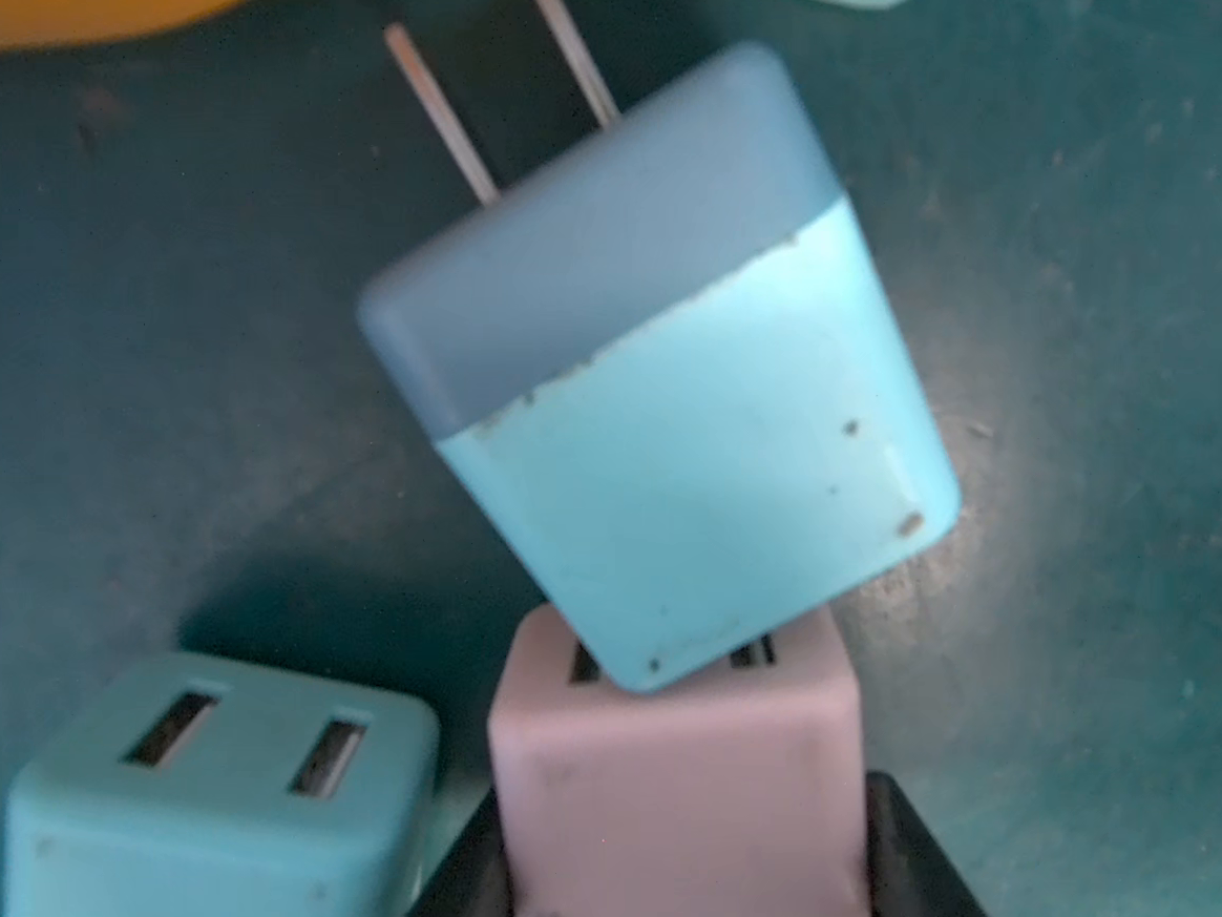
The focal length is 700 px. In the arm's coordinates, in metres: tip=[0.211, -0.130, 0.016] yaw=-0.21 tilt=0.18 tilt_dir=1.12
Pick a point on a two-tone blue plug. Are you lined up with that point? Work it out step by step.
Two-tone blue plug: pixel (680, 411)
Going straight down, the gripper lands at: (696, 774)
Error right in the picture ≈ -0.002 m
Error up in the picture ≈ 0.056 m
Picture right, in the arm's axes = (cos(yaw), sin(yaw)) = (cos(-0.21), sin(-0.21)) = (0.978, -0.208)
Picture up, in the arm's axes = (-sin(yaw), cos(yaw)) = (0.208, 0.978)
Move = error right · picture right + error up · picture up = -0.002 · (0.978, -0.208) + 0.056 · (0.208, 0.978) = (0.010, 0.055) m
New position = tip + move = (0.211, -0.130) + (0.010, 0.055) = (0.221, -0.075) m
Length of the move = √(0.010² + 0.055²) = 0.056 m
Lined up (within 0.02 m)? 0.056 ≥ 0.02, so no
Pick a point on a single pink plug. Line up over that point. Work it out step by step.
Single pink plug: pixel (670, 791)
Going straight down, the gripper lands at: (696, 774)
Error right in the picture ≈ -0.003 m
Error up in the picture ≈ 0.020 m (measured in the arm's xy plane; from this camera angle, the point appears below the landing spot)
Picture right, in the arm's axes = (cos(yaw), sin(yaw)) = (cos(-0.21), sin(-0.21)) = (0.978, -0.208)
Picture up, in the arm's axes = (-sin(yaw), cos(yaw)) = (0.208, 0.978)
Move = error right · picture right + error up · picture up = -0.003 · (0.978, -0.208) + 0.020 · (0.208, 0.978) = (0.001, 0.020) m
New position = tip + move = (0.211, -0.130) + (0.001, 0.020) = (0.212, -0.110) m
Length of the move = √(0.001² + 0.020²) = 0.02002 m
Lined up already (within 0.02 m)? 0.02002 ≥ 0.02, so no
